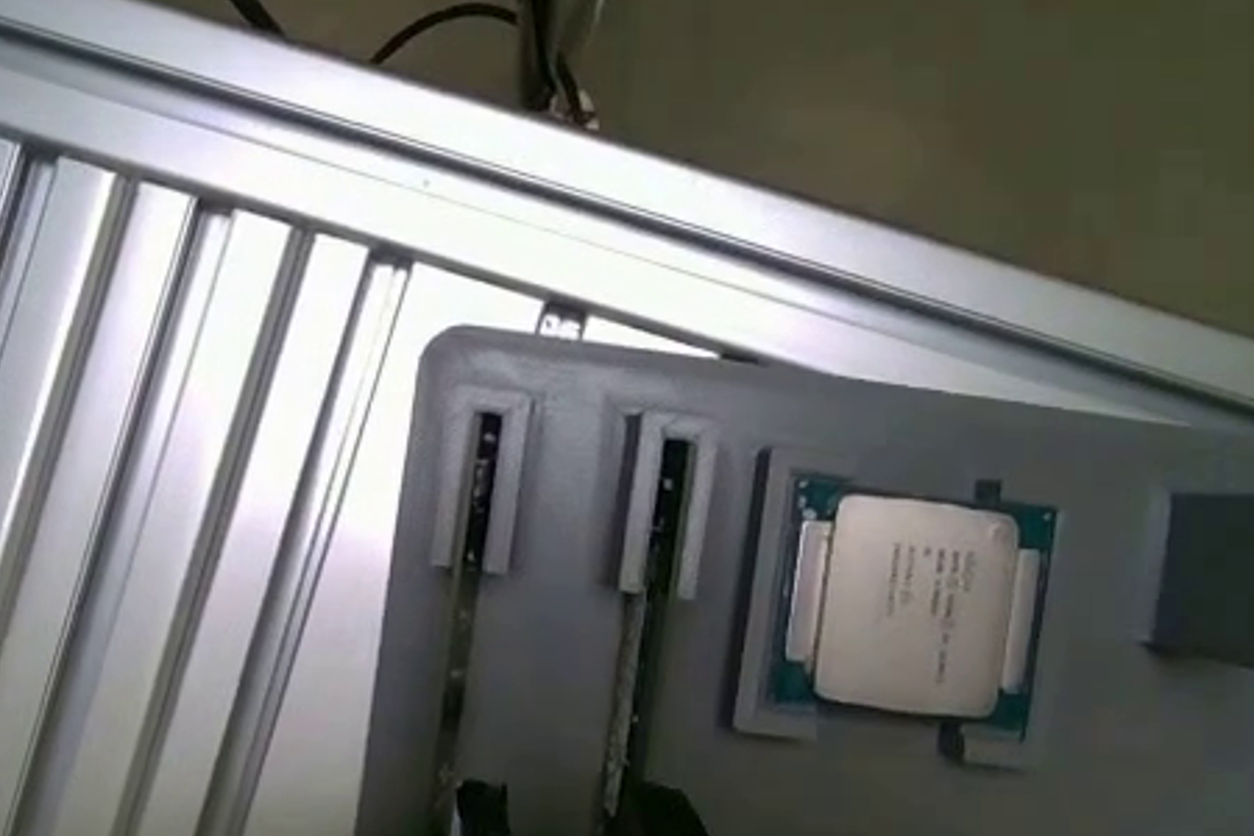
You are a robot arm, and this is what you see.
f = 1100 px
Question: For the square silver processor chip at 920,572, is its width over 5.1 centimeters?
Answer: no

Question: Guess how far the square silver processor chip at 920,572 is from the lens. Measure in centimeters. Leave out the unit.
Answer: 21.8

